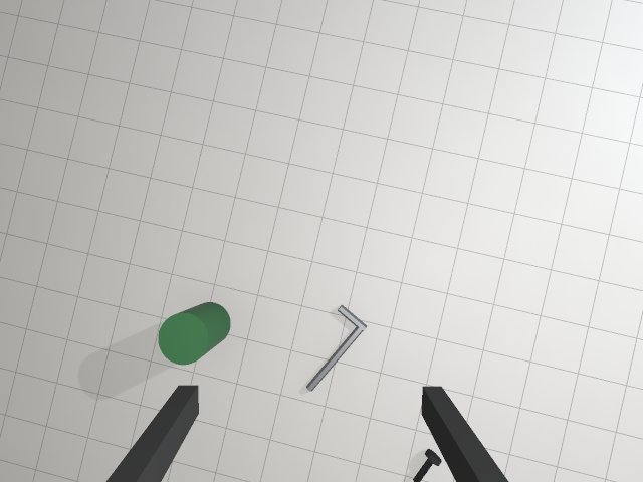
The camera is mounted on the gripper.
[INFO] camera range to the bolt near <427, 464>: 31.1 cm.
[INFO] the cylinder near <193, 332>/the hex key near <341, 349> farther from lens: The hex key.
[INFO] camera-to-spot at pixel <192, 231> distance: 33.6 cm.
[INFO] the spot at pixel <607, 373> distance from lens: 31.4 cm.
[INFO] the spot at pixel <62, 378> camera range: 33.9 cm.
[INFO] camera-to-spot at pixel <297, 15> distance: 33.6 cm.
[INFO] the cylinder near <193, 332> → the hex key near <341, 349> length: 12.8 cm.
